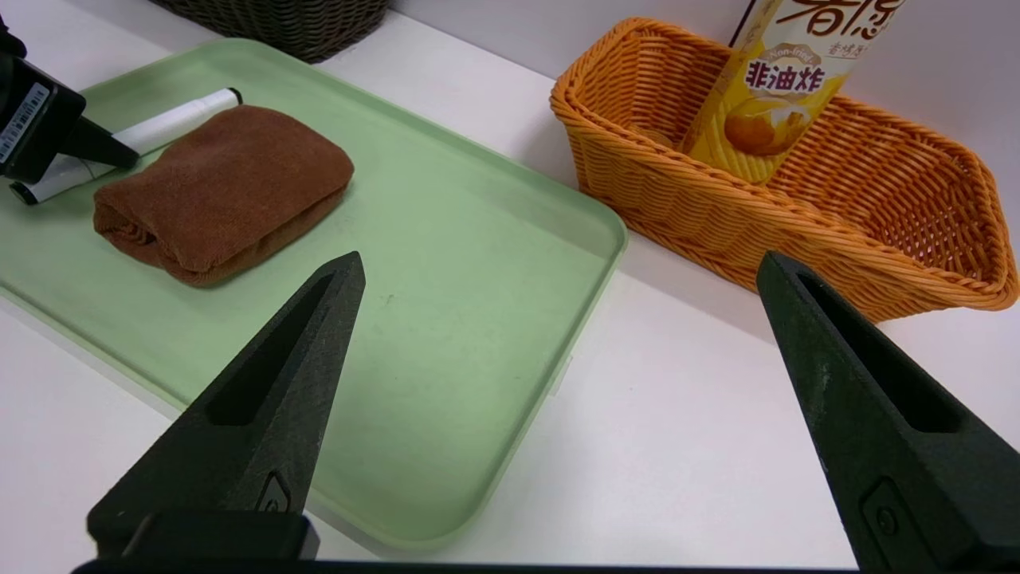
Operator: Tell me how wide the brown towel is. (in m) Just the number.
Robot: 0.084
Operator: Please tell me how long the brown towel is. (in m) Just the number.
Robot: 0.126
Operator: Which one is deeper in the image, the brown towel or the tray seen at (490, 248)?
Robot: tray
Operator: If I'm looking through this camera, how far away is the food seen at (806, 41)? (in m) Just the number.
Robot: 0.282
